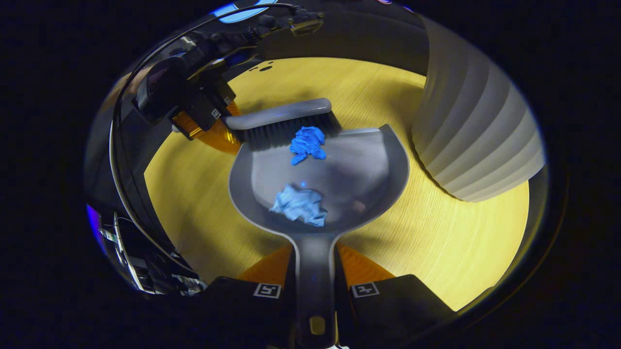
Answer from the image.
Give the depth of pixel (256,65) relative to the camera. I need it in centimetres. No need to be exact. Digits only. 48
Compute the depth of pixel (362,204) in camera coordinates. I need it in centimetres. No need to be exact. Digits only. 15
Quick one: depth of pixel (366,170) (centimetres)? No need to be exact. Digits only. 17
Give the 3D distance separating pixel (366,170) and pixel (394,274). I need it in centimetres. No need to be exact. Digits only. 13
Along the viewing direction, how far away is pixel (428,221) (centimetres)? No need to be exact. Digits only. 13
